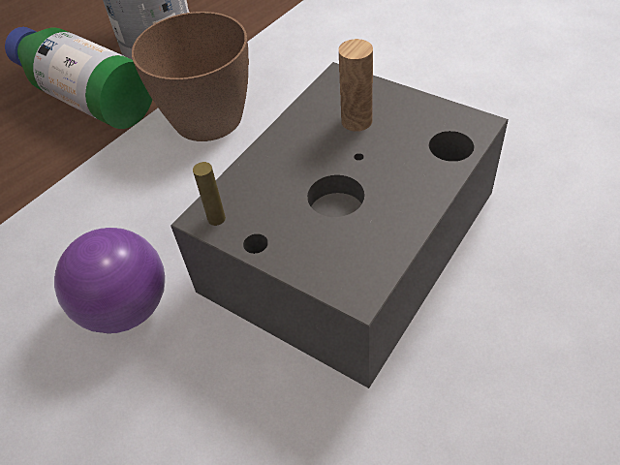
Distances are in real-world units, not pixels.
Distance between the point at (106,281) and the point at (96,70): 0.188 metres
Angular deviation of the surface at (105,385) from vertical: 90°
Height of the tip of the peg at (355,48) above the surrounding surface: 0.048 metres
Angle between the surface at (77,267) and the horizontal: 25°
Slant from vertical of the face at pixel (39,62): 40°
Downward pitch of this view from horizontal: 50°
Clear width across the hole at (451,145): 0.024 metres
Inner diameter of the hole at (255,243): 0.012 metres
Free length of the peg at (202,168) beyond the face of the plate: 0.036 metres
